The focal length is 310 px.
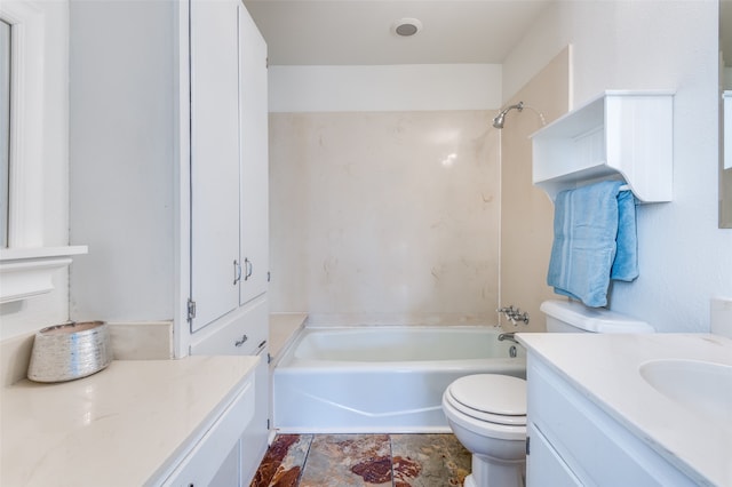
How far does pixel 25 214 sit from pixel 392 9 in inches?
76.0

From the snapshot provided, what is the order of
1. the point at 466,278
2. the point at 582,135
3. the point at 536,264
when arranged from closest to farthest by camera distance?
the point at 582,135 < the point at 536,264 < the point at 466,278

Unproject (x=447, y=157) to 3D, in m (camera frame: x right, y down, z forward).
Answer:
(0.64, -0.67, 2.45)

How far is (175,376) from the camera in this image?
30.4 inches

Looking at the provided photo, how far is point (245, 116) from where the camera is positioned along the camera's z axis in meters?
1.33

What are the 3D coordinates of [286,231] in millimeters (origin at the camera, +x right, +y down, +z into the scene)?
(-634, -96, 2504)

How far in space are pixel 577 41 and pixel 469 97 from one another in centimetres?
95

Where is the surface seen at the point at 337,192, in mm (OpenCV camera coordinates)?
(-221, -402, 2477)

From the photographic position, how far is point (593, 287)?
3.75 ft

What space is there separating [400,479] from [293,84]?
265 cm

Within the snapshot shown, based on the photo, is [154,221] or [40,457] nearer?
[40,457]

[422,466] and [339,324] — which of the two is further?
[339,324]

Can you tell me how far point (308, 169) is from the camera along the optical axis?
2484mm

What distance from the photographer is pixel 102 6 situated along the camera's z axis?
2.85 ft

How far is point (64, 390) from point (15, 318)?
0.74ft

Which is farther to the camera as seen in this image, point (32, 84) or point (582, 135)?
point (582, 135)

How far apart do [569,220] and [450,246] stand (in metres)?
1.18

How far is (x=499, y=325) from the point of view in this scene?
95.6 inches

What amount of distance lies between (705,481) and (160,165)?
121 centimetres

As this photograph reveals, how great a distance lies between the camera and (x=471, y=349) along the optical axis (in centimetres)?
237

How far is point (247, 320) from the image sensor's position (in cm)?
132

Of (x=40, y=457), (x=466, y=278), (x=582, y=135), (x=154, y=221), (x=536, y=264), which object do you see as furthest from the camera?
(x=466, y=278)

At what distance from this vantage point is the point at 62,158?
2.82ft
